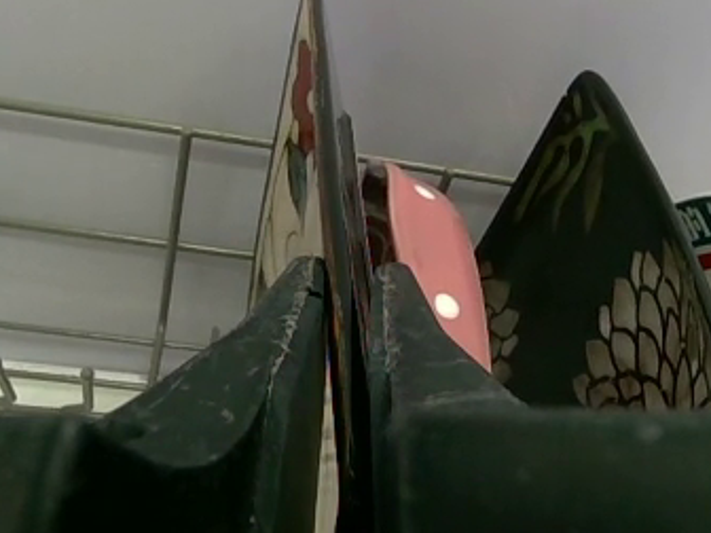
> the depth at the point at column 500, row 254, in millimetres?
Approx. 358 mm
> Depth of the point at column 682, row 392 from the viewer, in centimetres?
Approx. 24.3 cm
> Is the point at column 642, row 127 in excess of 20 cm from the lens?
Yes
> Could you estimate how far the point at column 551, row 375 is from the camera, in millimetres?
Approx. 325 mm
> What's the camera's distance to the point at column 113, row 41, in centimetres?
Approx. 30.2 cm
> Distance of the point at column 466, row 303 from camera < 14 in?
Yes
